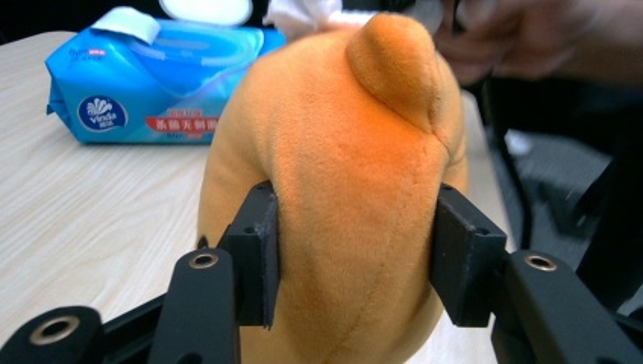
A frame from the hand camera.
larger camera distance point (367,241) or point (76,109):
Point (76,109).
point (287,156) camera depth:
3 in.
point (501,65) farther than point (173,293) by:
6 in.
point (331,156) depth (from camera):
3 in.
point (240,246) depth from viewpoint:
3 in.
